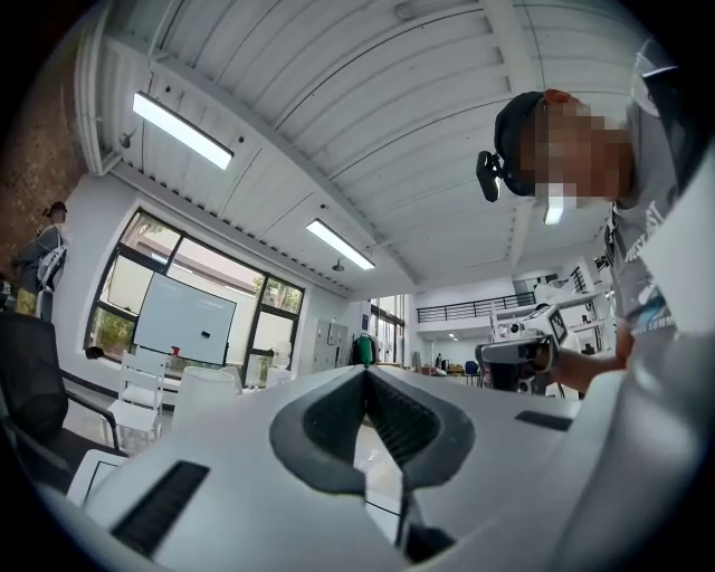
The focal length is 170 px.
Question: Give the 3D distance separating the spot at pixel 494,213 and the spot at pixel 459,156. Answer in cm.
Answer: Looks like 99.6 centimetres.

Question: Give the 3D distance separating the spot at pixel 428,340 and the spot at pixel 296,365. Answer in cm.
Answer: Looks like 576.1 centimetres.

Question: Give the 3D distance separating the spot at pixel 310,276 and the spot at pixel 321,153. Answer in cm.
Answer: Looks like 259.8 centimetres.

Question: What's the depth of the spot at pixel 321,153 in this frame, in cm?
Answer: Roughly 133.4 centimetres from the viewpoint.

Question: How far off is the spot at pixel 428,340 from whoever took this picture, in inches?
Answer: Looks like 268.4 inches.

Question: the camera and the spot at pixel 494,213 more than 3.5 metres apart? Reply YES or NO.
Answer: NO

